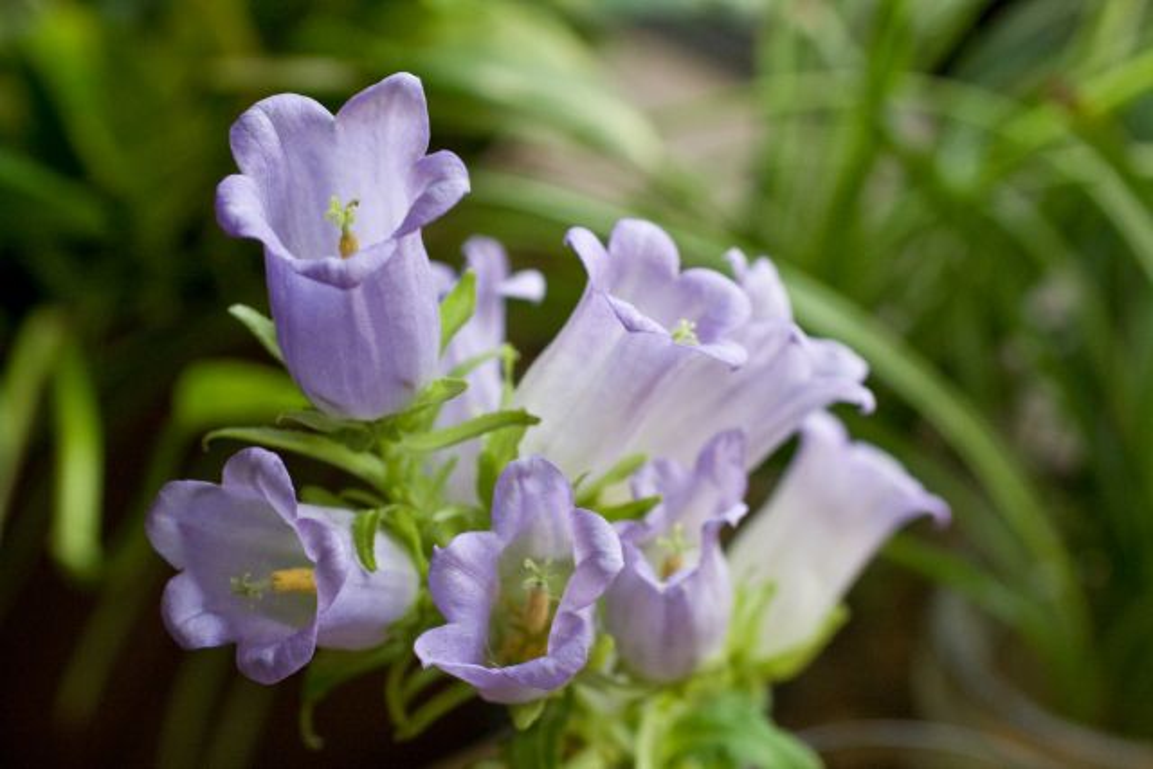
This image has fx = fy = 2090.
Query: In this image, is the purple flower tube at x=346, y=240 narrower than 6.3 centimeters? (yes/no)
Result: yes
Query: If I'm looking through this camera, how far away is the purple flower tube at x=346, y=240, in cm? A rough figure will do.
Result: 31
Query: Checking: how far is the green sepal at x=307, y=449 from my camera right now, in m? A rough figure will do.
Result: 0.32
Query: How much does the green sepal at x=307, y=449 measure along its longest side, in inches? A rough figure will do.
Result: 1
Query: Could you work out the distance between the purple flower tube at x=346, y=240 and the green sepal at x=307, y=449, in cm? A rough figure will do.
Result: 3
